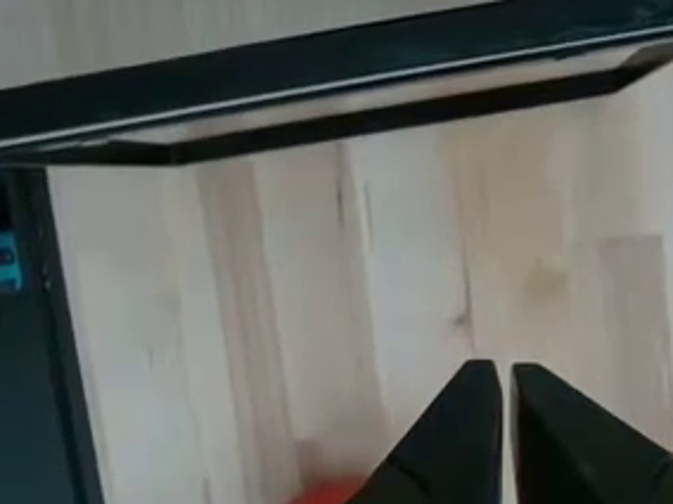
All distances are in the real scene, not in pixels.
How much distance lies between point column 292, row 98 and point column 328, row 159, point to point? Roughly is fine. Tell me briefly.
Answer:
Approximately 179 mm.
which is nearer, point column 292, row 98 or point column 328, row 417
Tell me briefly.
Answer:
Point column 292, row 98.
Need to know if point column 652, row 498 is further from the camera than point column 418, row 22. Answer yes or no.
Answer:
no
